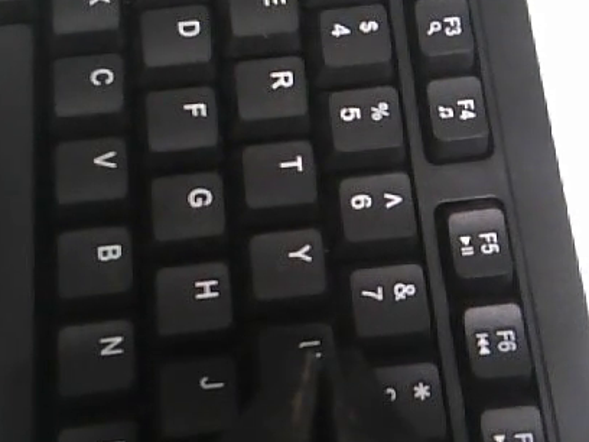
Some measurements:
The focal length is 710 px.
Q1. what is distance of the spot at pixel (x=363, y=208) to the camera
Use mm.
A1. 142 millimeters

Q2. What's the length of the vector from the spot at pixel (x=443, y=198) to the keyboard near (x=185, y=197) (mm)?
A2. 53 millimeters

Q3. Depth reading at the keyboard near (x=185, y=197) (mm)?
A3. 144 millimeters

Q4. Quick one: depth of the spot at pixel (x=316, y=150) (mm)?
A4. 148 millimeters

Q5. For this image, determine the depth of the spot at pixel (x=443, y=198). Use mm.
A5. 145 millimeters

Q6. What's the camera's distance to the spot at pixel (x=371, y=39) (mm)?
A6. 152 millimeters

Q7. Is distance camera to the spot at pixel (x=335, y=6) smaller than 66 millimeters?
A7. No

